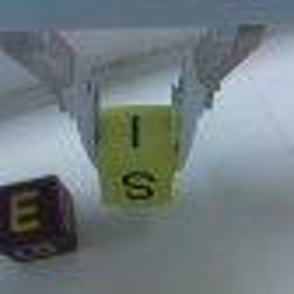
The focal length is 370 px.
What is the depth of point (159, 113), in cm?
18.3
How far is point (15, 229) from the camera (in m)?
0.184
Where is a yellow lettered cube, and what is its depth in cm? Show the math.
Pixel: (138, 152)
Opposite edges: (99, 155), (173, 155)
Apparent span = 173 - 99 = 74 px
Real span: about 3.5 cm
Depth = focal length * real span / apparent span = 370 * 3.5 / 74 = 17.5 cm
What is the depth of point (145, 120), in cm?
18.1
